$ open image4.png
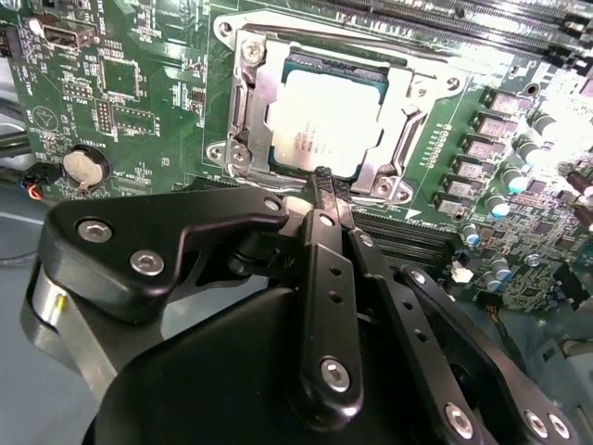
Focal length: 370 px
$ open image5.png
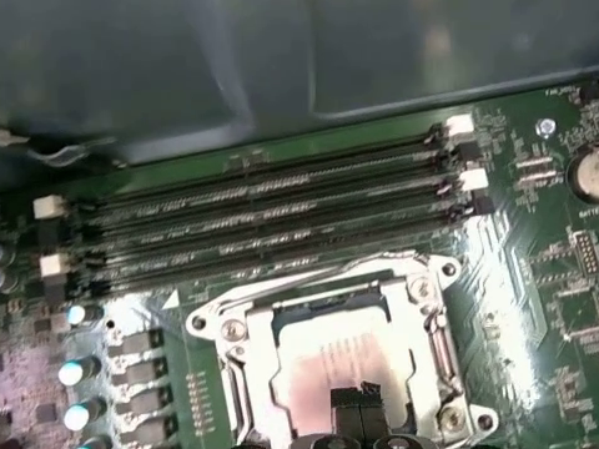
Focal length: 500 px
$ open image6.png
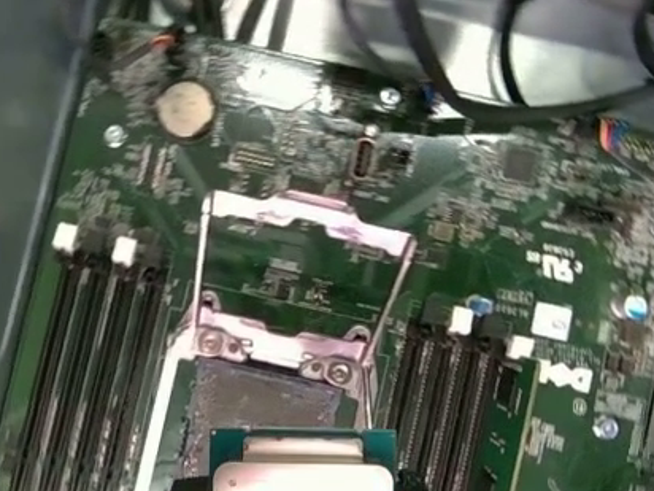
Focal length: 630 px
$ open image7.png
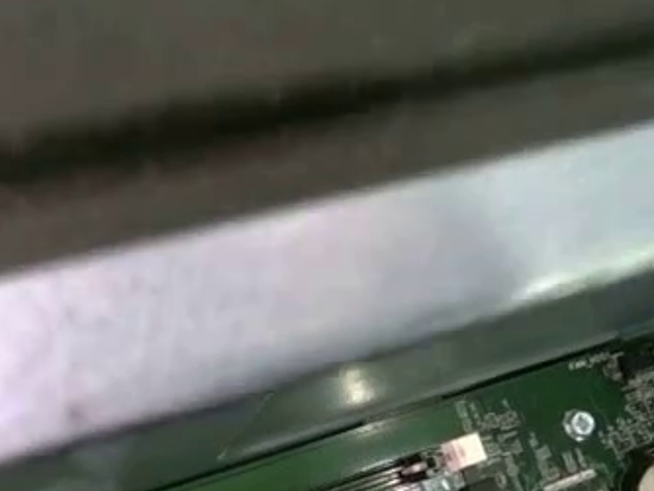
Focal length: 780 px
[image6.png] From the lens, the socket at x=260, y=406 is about 22 cm away.
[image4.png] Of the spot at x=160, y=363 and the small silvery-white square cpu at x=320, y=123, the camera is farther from the small silvery-white square cpu at x=320, y=123.
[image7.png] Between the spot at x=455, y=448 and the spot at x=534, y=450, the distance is 3 cm.
